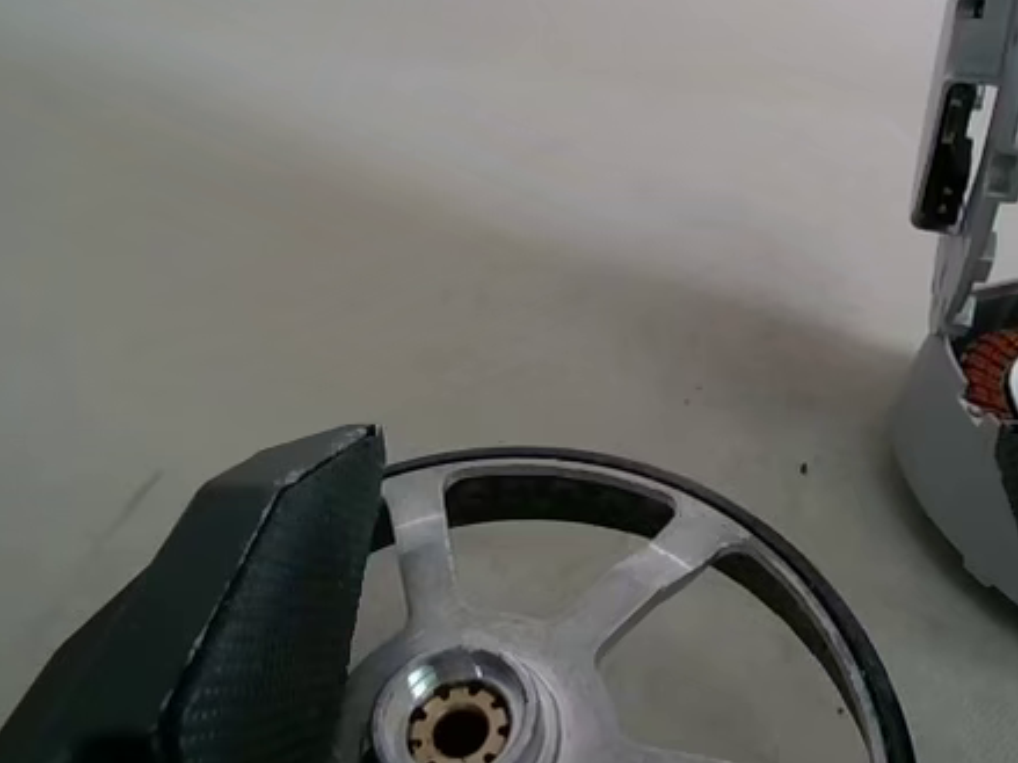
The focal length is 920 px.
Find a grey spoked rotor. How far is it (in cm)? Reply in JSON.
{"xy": [481, 761], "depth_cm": 8.5}
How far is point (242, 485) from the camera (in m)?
0.078
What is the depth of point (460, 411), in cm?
17.5
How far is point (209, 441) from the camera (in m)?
0.155
